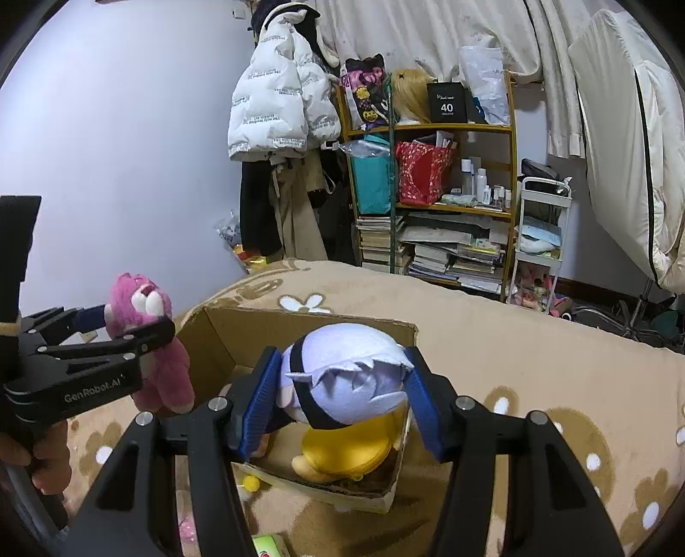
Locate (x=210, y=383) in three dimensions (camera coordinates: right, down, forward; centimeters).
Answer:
(-16.9, 12.8, 29.6)

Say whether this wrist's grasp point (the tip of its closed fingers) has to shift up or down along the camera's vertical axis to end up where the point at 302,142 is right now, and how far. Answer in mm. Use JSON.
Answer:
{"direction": "up", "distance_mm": 549}

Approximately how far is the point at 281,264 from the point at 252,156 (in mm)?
486

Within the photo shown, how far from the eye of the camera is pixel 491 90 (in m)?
0.624

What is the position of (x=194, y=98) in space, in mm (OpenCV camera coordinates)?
(-734, -928, 924)

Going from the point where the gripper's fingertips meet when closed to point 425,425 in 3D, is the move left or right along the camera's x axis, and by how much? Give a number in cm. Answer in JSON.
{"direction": "right", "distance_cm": 2.7}

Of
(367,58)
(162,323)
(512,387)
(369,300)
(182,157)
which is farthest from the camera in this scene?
(182,157)

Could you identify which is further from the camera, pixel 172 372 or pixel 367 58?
pixel 367 58

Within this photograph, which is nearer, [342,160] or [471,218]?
[471,218]

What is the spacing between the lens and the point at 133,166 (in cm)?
81.8

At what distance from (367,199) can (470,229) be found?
1.478 feet

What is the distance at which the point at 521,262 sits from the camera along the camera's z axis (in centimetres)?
100.1

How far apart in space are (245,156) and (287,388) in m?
0.961

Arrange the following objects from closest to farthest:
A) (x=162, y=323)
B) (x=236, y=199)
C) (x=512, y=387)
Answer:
1. (x=162, y=323)
2. (x=512, y=387)
3. (x=236, y=199)

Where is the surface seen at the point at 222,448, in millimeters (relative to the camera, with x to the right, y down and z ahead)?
(-33, 45, 57)

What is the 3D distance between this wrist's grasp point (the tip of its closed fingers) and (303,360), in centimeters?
3.0

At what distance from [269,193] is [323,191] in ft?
0.856

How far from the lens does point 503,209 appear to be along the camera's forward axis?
0.844 meters

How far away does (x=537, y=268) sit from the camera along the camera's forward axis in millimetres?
961

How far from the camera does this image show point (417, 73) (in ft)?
2.564

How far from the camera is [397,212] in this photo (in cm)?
108.1

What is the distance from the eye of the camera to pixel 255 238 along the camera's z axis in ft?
3.842

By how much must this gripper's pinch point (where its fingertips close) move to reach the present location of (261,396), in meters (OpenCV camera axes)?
(-0.029, 0.003, -0.044)

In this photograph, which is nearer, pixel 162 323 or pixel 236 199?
pixel 162 323

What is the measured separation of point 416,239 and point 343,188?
0.439 m

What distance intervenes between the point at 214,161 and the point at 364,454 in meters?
1.377

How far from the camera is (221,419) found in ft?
0.221
